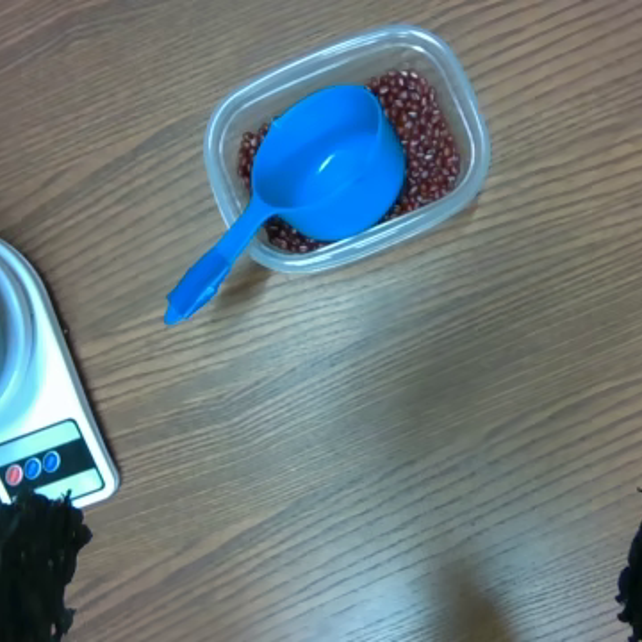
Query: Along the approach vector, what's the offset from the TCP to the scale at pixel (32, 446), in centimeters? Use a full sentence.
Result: The axial distance from the jaws to the scale at pixel (32, 446) is 25.2 cm.
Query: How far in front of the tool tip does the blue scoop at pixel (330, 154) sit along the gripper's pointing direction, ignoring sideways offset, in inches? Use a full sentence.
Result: The gripper's remaining advance to be level with the blue scoop at pixel (330, 154) is 11.0 in.
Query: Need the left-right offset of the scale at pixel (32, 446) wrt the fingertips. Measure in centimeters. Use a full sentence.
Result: Seen from the wrist camera, the scale at pixel (32, 446) is offset from the fingertips by 22.8 cm to the left.
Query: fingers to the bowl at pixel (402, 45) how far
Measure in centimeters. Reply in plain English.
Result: Straight-line range from the fingertips to the bowl at pixel (402, 45): 31.4 cm.
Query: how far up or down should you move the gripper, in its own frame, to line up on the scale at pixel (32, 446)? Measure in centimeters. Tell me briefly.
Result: Go 17.5 cm down.
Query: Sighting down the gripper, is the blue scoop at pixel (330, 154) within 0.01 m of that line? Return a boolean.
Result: false
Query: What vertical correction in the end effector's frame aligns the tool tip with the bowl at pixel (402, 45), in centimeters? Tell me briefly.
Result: It's 7.6 cm up in the gripper's frame.
